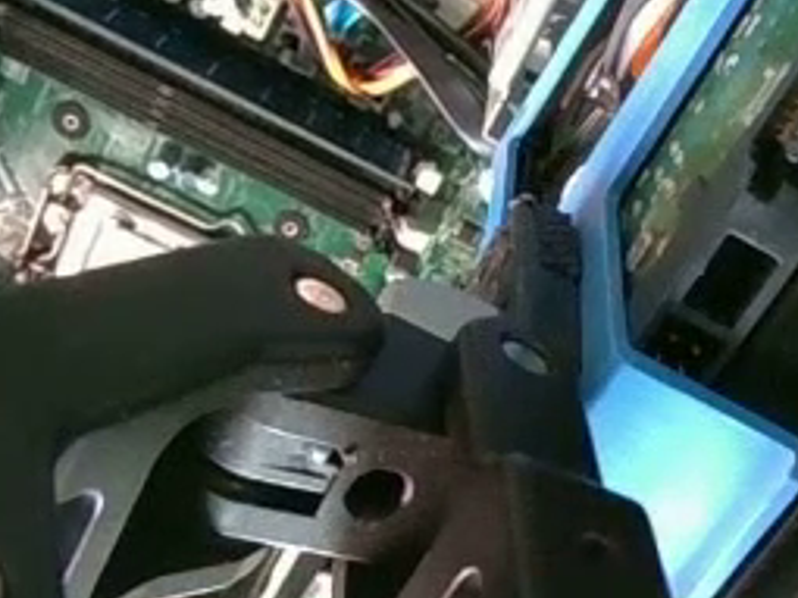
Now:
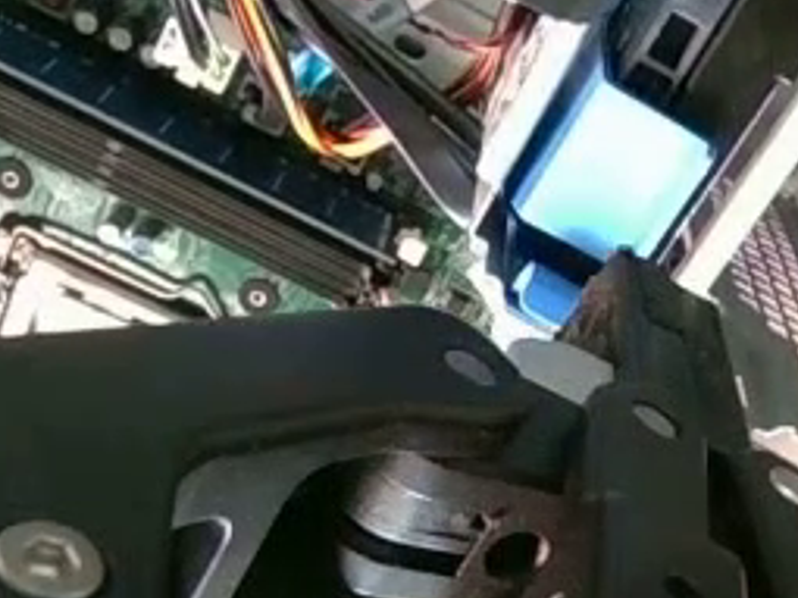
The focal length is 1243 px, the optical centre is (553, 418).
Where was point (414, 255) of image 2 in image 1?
[431, 184]
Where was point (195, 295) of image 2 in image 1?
[235, 226]
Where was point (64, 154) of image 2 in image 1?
[119, 98]
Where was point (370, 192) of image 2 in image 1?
[390, 130]
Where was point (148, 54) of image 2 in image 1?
[197, 6]
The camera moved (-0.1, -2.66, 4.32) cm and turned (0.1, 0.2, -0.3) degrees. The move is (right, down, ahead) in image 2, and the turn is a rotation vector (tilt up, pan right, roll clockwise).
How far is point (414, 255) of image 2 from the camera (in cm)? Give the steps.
Match in image 1: (431, 184)
Lens distortion: small
Corrected for the turn = (431, 184) rotated by (-0.1, -0.2, 0.3) degrees = (428, 186)
Parallax in y = 186 - 255 = -69 px
Pixels from centre = 186 - 418 = -232 px
Depth = (focal length * move down - pixels from centre * move ahead) / parallax = (1243 * (-2.66) - (-232) * 4.32) / (-69) = (-3306.38 - (-1002.24)) / (-69) = -2304.14 / (-69) = 33.4 cm
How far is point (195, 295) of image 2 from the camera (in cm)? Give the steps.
Match in image 1: (235, 226)
Lens distortion: small
Corrected for the turn = (235, 226) rotated by (-0.1, -0.2, 0.3) degrees = (231, 226)
Parallax in y = 226 - 295 = -69 px
Pixels from centre = 226 - 418 = -192 px
Depth = (focal length * move down - pixels from centre * move ahead) / parallax = (1243 * (-2.66) - (-192) * 4.32) / (-69) = (-3306.38 - (-829.44)) / (-69) = -2476.94 / (-69) = 35.9 cm
